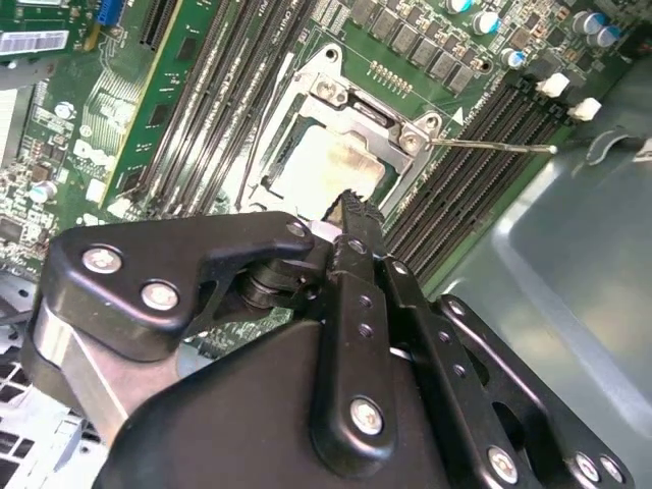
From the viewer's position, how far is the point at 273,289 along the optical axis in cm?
10.8

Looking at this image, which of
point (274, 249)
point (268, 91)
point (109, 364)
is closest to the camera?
point (109, 364)

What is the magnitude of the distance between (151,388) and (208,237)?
0.036 m

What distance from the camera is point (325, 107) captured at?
0.589ft

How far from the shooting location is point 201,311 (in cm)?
9.2

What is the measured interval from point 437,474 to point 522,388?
0.041 meters

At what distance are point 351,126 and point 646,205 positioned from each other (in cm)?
12.0

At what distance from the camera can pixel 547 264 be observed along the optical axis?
0.179m

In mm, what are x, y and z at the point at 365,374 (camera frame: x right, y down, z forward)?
(7, 23, 70)

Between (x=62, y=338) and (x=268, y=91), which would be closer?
(x=62, y=338)

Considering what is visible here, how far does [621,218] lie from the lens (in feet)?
0.516

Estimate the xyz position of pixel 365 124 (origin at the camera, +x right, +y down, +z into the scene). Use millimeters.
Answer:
(19, -54, 184)

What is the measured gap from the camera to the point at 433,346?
0.087 metres

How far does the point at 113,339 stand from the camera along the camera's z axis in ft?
0.213

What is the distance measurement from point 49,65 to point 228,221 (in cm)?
11.3

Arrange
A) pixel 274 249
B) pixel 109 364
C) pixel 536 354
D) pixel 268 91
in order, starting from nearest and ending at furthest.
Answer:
pixel 109 364, pixel 274 249, pixel 536 354, pixel 268 91

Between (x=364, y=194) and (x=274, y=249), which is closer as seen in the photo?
(x=274, y=249)

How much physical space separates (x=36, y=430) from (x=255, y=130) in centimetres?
21.2

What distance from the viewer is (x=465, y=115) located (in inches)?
7.45

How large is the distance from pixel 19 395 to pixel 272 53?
244 millimetres

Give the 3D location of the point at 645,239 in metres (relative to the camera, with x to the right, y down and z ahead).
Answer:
(0.117, -0.001, 0.145)

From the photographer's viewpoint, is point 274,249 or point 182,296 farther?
point 274,249

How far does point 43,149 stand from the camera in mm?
191
